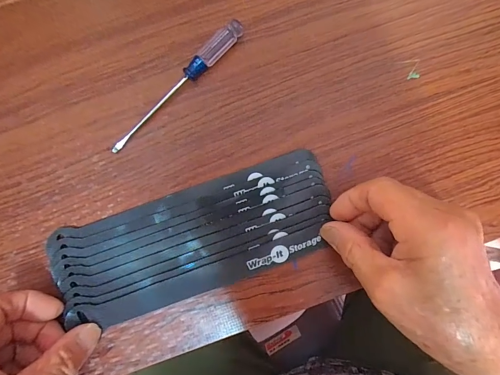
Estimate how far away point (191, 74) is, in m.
0.209
